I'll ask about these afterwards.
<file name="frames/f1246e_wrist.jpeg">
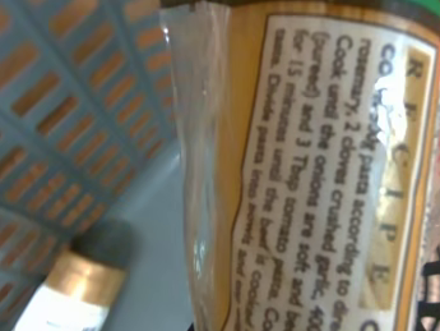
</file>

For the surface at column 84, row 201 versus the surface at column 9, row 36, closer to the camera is the surface at column 9, row 36.
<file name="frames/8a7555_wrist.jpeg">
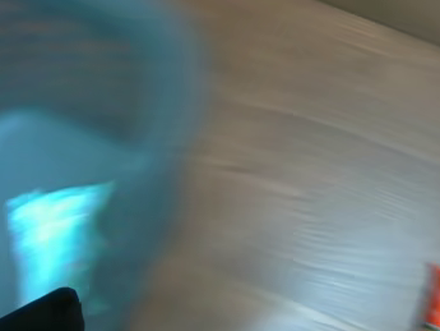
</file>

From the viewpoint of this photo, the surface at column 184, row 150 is 50 cm away.
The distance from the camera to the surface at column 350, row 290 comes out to 45 cm.
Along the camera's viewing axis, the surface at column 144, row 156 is 50 cm out.
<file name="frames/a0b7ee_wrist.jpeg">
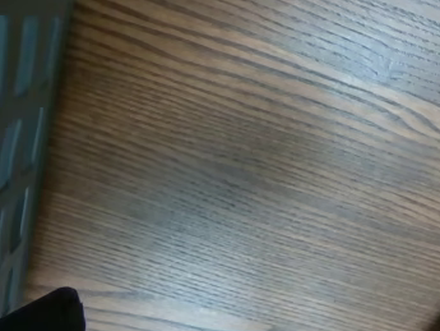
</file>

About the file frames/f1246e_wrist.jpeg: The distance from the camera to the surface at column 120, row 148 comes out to 30 cm.
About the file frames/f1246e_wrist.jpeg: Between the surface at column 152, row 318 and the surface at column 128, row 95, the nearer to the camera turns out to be the surface at column 128, row 95.
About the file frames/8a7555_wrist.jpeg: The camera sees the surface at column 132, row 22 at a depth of 55 cm.
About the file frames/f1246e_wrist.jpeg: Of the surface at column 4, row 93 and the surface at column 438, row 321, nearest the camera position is the surface at column 4, row 93.
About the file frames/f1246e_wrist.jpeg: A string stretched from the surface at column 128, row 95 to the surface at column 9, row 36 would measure 9 cm.
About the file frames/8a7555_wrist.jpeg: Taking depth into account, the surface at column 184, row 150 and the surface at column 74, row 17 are 22 cm apart.
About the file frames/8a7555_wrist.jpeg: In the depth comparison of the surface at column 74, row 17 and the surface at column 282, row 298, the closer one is the surface at column 282, row 298.
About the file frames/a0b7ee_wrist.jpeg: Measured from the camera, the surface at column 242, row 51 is 22 cm away.
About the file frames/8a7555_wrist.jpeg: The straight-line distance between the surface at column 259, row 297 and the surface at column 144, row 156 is 21 cm.
